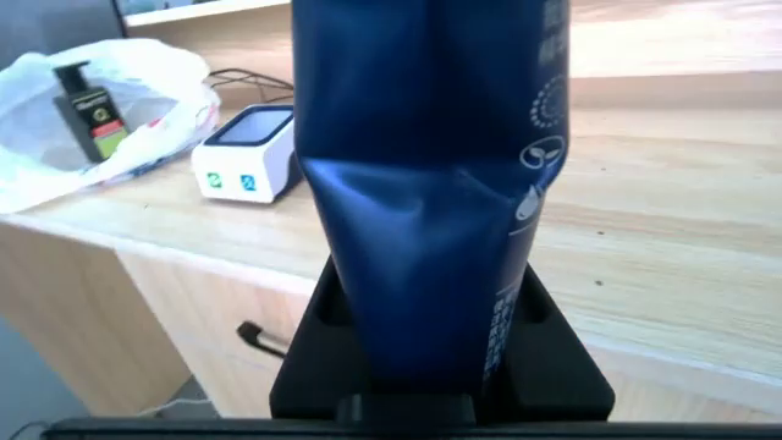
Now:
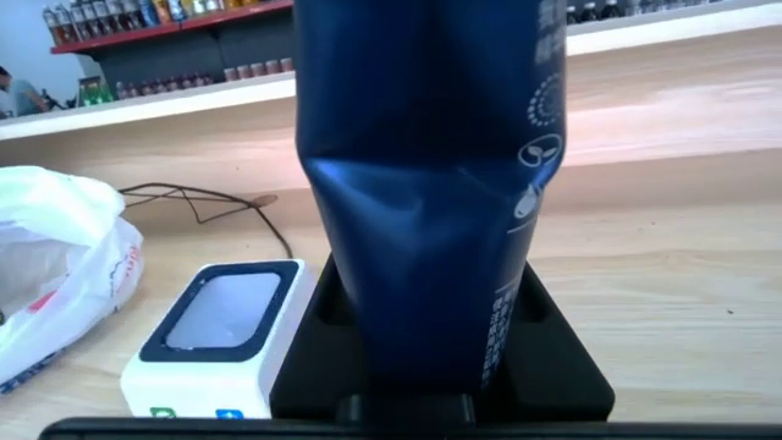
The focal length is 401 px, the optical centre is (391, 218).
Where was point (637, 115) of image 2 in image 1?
[630, 23]
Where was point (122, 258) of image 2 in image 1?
[205, 106]
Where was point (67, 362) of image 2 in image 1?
[168, 167]
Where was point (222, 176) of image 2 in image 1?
[287, 68]
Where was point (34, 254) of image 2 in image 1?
[153, 108]
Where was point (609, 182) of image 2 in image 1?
[587, 84]
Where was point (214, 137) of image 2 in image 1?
[281, 33]
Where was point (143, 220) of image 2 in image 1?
[227, 99]
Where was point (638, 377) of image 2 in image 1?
hidden
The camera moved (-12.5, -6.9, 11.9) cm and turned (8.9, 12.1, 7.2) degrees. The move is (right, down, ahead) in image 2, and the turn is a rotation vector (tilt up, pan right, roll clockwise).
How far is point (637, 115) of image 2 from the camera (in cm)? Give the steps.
Same point in image 1: (630, 23)
Lens distortion: small
Corrected for the turn = (630, 23) rotated by (-8.9, -12.1, -7.2) degrees = (498, 89)
Shift in x = 498 - 637 = -139 px
Pixels from centre = 498 - 391 = 107 px
Depth = (focal length · move right - pixels from centre · move ahead) / shift = (401 · (-12.5) - 107 · 11.9) / (-139) = (-5012.5 - 1273.3) / (-139) = -6285.8 / (-139) = 45.2 cm
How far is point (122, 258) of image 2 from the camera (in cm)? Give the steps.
Same point in image 1: (205, 106)
Lens distortion: small
Corrected for the turn = (205, 106) rotated by (-8.9, -12.1, -7.2) degrees = (86, 192)
Shift in y = 192 - 258 = -66 px
Pixels from centre = 192 - 218 = -26 px
Depth = (focal length · move down - pixels from centre · move ahead) / shift = (401 · (-6.9) - (-26) · 11.9) / (-66) = (-2766.9 - (-309.4)) / (-66) = -2457.5 / (-66) = 37.2 cm
